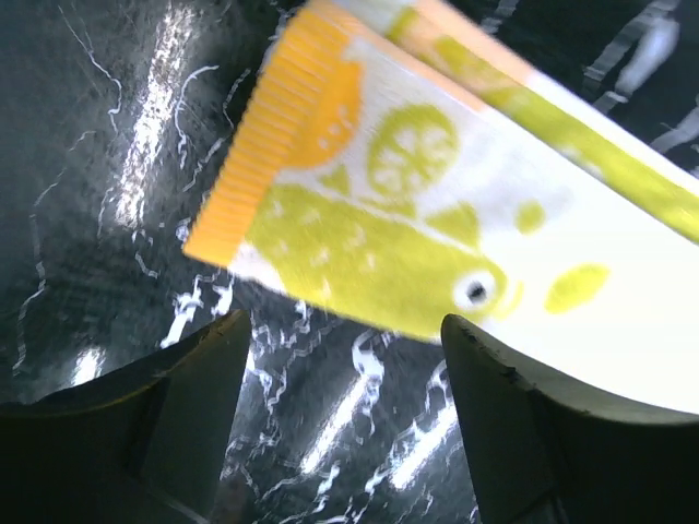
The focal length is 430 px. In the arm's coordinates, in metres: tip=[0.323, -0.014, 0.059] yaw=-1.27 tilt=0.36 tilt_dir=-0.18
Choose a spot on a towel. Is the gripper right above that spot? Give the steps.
Towel: at (377, 195)
Spot straight below the gripper: (331, 267)
Error right in the picture ~ 0.019 m
Error up in the picture ~ 0.031 m
Picture right, in the arm's axes = (cos(yaw), sin(yaw)) = (cos(-1.27), sin(-1.27)) = (0.296, -0.955)
Picture up, in the arm's axes = (-sin(yaw), cos(yaw)) = (0.955, 0.296)
Move = error right * picture right + error up * picture up = 0.019 * (0.296, -0.955) + 0.031 * (0.955, 0.296) = (0.035, -0.009) m
New position = tip + move = (0.323, -0.014) + (0.035, -0.009) = (0.358, -0.023) m
Length of the move = sqrt(0.035**2 + (-0.009)**2) = 0.036 m
Lined up (within 0.02 m)? 0.036 >= 0.02, so no
